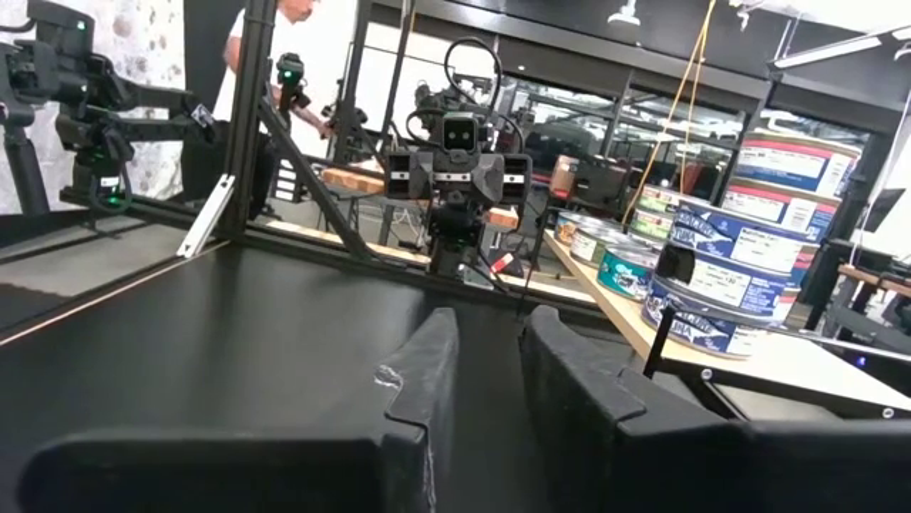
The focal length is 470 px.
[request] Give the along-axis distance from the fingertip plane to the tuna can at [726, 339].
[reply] 17.9cm.
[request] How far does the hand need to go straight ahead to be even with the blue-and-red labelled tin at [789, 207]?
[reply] 26.7cm.
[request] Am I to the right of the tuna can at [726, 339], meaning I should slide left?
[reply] No.
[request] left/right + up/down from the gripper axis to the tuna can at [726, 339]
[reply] Right by 17.7cm, down by 11.1cm.
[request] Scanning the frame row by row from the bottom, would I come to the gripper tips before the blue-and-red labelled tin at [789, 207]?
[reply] Yes.
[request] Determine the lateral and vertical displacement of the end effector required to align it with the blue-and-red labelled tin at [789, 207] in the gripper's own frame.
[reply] Right by 26.2cm, down by 4.1cm.
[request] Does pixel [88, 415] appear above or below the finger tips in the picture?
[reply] Below.
